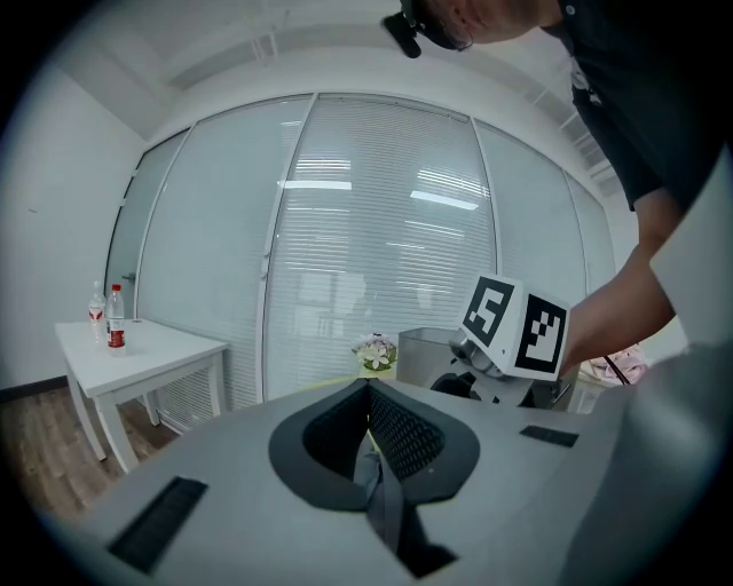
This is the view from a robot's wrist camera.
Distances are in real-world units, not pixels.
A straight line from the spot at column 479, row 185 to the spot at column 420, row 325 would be 848 mm long.
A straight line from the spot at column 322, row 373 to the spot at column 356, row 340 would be 228 mm long.
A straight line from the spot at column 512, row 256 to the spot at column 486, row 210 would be 294 mm long.
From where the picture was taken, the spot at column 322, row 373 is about 712 mm away.
